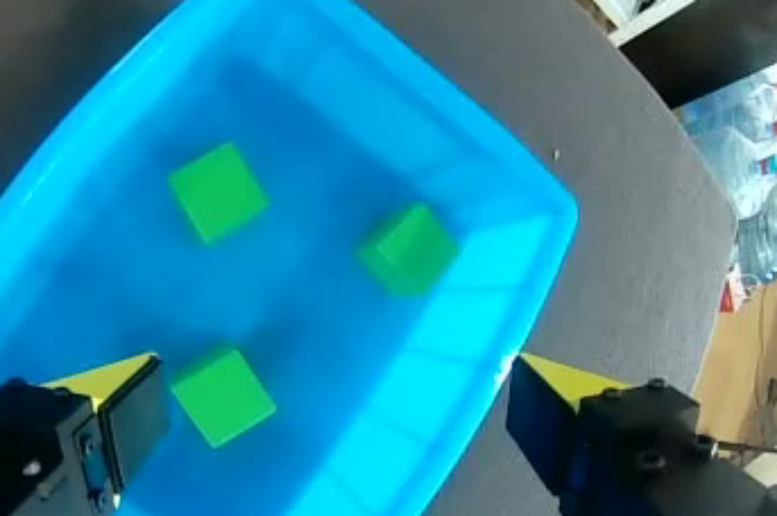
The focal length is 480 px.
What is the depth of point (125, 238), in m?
0.186
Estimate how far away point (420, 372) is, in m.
0.186
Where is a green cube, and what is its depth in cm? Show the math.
Location: (216, 188)
Edges: (199, 159), (239, 228)
Apparent span = sqrt((239 - 199)**2 + (228 - 159)**2) = 80 px
Physical span ~ 3.0 cm
Depth = focal length * physical span / apparent span = 480 * 3.0 / 80 = 18.0 cm
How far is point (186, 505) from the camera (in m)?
0.168
